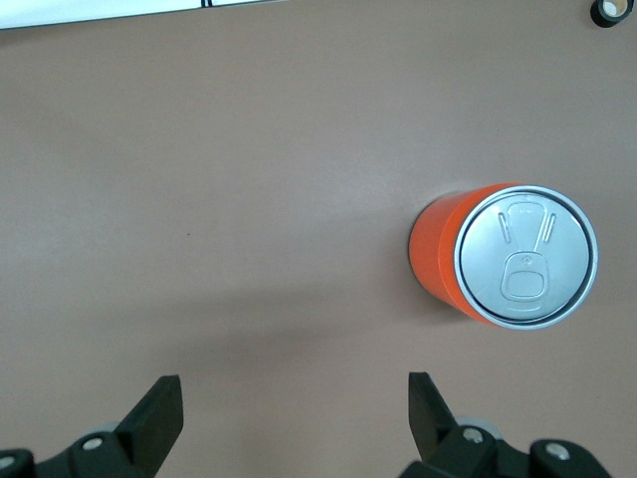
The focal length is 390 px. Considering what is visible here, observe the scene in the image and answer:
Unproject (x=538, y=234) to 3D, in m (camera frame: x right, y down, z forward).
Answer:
(0.248, -0.007, 0.435)

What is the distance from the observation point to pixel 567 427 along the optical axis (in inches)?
25.49

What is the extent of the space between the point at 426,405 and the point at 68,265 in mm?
704

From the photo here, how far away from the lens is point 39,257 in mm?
655

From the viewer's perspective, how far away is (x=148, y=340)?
65.7 cm

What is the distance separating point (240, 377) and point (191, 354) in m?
0.093

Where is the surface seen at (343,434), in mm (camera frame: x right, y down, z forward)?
(39, 333, 658)

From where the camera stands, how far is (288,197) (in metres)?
0.642

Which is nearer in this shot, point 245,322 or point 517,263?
point 517,263

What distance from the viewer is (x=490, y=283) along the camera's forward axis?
0.438 metres

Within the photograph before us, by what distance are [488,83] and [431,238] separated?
308 mm

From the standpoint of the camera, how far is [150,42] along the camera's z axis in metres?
0.637

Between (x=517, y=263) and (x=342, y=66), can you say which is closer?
(x=517, y=263)

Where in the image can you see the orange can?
[503,258]

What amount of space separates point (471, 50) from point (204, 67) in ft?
1.447

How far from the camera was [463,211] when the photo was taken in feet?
1.487

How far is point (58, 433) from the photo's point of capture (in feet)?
2.190
